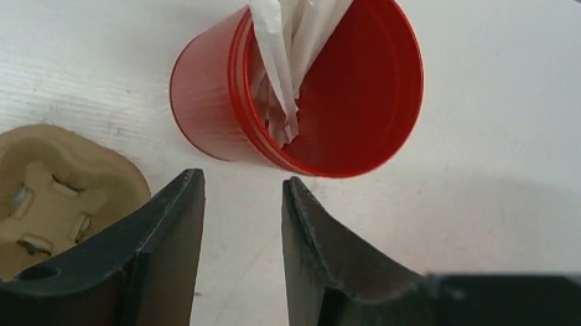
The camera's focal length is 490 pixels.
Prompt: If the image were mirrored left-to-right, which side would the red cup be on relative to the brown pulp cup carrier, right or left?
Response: left

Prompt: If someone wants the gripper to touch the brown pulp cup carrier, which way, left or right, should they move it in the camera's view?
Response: left

